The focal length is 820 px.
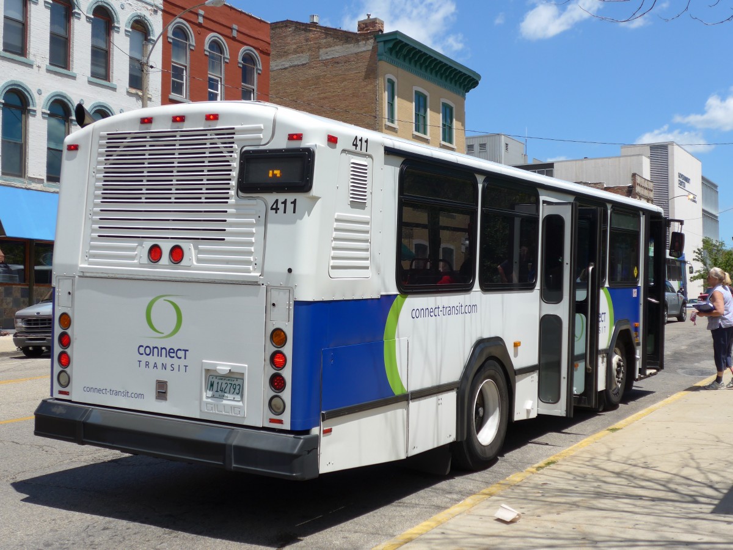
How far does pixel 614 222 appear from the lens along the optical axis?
10.6 metres

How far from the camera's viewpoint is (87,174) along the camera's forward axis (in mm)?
6320

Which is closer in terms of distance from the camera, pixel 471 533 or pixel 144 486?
pixel 471 533

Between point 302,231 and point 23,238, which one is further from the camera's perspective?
point 23,238

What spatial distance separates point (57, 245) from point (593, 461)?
5023 mm

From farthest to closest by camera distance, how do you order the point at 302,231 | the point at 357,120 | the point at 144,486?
the point at 357,120 → the point at 144,486 → the point at 302,231

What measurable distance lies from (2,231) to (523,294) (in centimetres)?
1783

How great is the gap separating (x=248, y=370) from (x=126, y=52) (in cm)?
2272

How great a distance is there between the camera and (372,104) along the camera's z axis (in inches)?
1356

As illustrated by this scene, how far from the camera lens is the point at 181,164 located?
5.93 metres

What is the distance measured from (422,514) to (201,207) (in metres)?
2.81

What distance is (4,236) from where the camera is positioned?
2183 cm

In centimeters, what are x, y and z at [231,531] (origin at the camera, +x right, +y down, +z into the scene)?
(-94, 178, 567)

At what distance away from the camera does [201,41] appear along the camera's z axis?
91.2 ft

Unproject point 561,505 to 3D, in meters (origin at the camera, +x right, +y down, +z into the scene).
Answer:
(1.45, 1.71, 6.07)

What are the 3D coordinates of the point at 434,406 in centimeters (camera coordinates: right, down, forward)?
(55, 106, 661)

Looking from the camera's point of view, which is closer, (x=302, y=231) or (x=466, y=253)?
(x=302, y=231)

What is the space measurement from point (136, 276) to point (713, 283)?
8870 millimetres

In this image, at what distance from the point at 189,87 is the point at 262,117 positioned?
23021 millimetres

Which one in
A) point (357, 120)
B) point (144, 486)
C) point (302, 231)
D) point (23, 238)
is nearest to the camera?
point (302, 231)

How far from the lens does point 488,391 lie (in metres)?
7.64

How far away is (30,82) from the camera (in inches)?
912

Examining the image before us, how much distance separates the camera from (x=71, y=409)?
612 cm
